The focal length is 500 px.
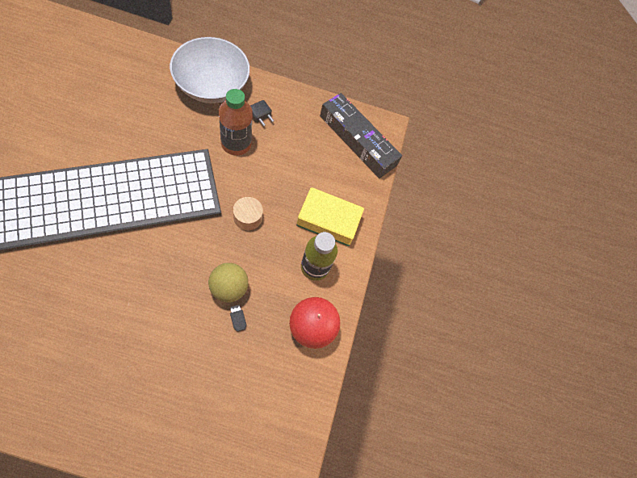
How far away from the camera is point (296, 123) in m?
0.949

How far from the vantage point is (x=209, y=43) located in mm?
942

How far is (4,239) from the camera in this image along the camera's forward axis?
0.769 m

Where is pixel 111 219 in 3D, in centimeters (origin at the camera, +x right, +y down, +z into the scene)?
(-33.6, -3.2, 80.3)

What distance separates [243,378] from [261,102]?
0.502 metres

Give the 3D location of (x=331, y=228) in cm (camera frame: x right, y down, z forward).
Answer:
(2.1, -1.7, 83.2)

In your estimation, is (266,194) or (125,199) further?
(266,194)

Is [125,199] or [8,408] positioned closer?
[8,408]

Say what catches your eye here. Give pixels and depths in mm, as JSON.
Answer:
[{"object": "box", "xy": [360, 135], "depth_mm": 912}, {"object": "ball", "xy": [228, 282], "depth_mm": 744}, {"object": "charger", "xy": [261, 111], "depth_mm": 924}, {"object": "cylinder", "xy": [248, 213], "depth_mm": 828}]

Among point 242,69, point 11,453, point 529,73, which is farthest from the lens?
point 529,73

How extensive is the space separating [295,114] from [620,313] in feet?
5.341

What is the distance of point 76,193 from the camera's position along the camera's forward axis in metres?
0.812

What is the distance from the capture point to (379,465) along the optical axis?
1575 millimetres

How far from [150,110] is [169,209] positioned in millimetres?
218

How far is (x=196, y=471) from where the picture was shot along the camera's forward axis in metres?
0.693

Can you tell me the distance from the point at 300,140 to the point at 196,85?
22.5 centimetres

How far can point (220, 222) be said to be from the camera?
846mm

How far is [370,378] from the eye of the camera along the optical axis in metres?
1.680
